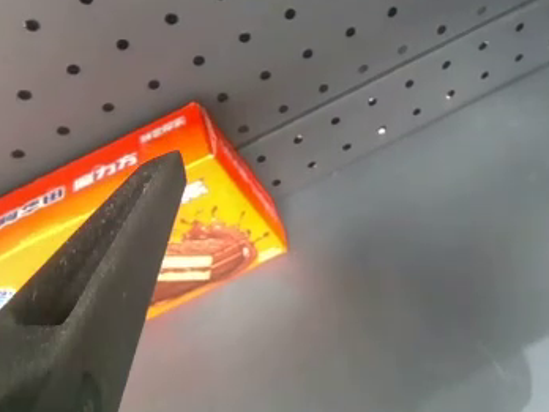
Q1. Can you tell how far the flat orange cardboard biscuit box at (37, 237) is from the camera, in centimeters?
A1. 25.2 centimeters

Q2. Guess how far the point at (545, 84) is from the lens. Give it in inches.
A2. 12.4 inches

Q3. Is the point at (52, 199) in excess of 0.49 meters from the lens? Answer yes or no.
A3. no

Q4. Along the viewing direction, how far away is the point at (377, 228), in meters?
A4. 0.304 meters

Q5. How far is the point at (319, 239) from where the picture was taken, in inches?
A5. 12.4 inches

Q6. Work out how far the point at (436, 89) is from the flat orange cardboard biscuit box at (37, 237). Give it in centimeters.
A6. 23.2 centimeters

